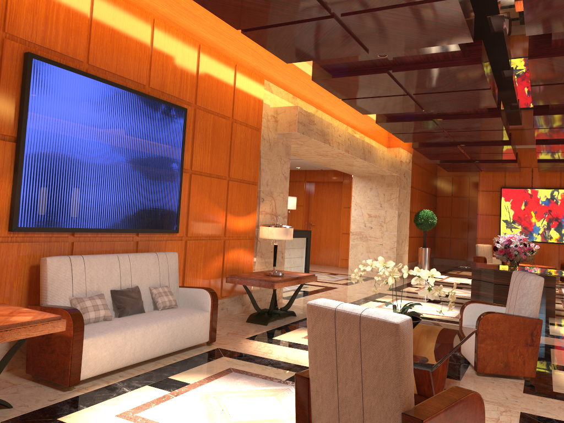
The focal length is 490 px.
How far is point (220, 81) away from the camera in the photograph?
20.8ft

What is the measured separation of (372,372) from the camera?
2.12m

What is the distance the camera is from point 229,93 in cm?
654

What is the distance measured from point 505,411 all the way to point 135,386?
2823mm

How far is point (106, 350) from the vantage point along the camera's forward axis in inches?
151

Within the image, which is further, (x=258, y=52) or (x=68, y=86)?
(x=258, y=52)

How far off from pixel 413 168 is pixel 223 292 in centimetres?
1082

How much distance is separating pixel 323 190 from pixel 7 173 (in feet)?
41.0

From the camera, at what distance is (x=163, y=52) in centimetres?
539

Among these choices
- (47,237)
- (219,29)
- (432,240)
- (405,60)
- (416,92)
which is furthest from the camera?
(432,240)

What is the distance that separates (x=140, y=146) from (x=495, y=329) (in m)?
3.90

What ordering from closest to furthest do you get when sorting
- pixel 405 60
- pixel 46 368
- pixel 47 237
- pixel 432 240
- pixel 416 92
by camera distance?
pixel 46 368 < pixel 47 237 < pixel 405 60 < pixel 416 92 < pixel 432 240

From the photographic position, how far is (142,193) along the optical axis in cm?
510

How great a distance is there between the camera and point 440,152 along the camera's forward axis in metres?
12.3

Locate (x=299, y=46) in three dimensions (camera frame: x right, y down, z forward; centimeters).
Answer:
(19, -162, 542)

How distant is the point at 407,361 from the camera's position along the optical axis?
2.04 metres

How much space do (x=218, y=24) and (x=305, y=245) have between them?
23.8 ft

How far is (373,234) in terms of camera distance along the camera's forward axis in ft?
43.4

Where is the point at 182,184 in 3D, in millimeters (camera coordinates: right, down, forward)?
(-1167, -91, 5730)

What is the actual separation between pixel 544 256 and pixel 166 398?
15.0 m

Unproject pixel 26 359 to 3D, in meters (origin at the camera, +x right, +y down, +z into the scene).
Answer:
(-1.98, 1.30, 3.78)

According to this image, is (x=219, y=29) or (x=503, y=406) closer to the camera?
(x=503, y=406)

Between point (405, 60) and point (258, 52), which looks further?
point (258, 52)
